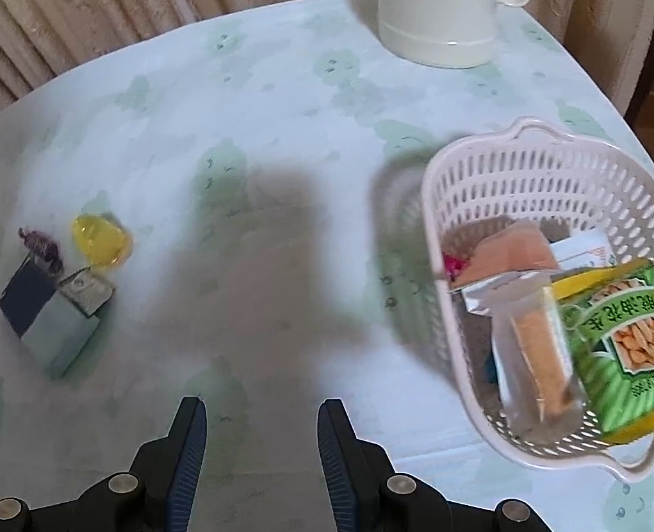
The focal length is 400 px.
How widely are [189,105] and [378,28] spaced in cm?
21.3

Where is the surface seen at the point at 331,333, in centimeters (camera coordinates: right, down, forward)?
(0.3, 3.9, 22.9)

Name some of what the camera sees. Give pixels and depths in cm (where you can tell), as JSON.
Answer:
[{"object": "clear-wrapped wafer", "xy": [540, 359]}, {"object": "basket", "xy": [501, 180], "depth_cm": 21.2}, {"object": "peach-coloured packet", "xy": [511, 250], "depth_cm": 15.3}, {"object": "green snack bag", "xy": [639, 350]}]

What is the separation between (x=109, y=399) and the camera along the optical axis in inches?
8.69

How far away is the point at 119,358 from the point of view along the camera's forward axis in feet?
0.769

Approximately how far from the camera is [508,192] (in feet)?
0.715

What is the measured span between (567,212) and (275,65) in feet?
0.980

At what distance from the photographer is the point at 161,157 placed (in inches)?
12.66

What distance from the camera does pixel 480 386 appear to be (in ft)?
0.671

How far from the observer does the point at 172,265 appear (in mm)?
265

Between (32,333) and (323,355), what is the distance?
0.219 metres

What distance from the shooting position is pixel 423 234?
0.253 metres

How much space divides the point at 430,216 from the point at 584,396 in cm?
11.5

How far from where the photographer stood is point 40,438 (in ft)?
0.686

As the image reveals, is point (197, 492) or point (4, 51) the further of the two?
point (4, 51)

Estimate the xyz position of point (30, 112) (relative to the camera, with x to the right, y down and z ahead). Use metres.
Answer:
(-0.392, -0.228, 0.401)

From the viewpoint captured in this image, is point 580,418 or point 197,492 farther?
point 197,492

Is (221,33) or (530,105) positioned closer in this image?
(530,105)
